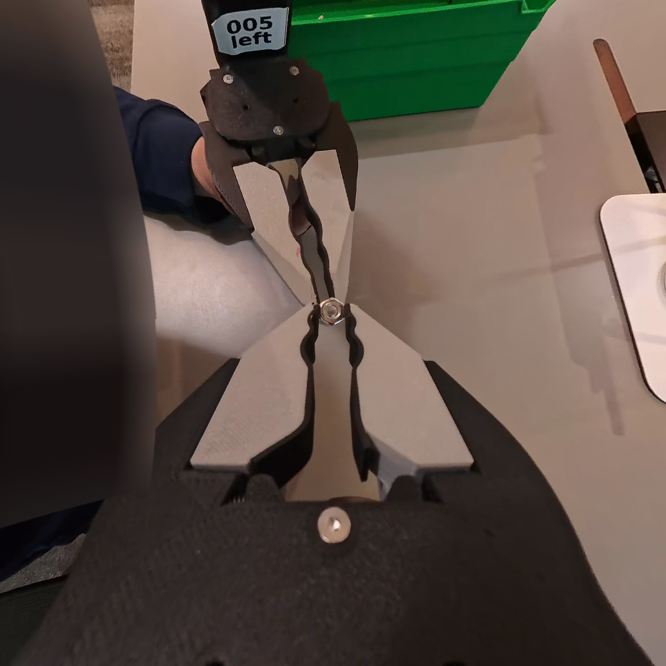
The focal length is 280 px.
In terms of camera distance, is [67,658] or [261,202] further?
[261,202]

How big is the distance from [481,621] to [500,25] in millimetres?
398

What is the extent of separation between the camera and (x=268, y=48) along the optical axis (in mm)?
165

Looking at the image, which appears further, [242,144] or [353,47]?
[353,47]

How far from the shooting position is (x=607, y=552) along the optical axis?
24.0cm

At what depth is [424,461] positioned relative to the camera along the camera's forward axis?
0.064 m

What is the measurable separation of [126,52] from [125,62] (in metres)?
0.061

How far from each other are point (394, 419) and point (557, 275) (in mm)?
320

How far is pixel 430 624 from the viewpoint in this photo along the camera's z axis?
0.039 metres

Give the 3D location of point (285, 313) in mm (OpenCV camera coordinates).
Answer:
(-47, -19, 282)

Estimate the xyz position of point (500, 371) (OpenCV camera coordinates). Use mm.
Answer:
(163, 38, 272)

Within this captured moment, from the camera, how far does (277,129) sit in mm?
168

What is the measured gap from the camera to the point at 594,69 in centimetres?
35.0

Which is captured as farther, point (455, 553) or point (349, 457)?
point (349, 457)

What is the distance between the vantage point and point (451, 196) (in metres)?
0.311

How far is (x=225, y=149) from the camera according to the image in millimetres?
166

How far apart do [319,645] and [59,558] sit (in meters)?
1.286
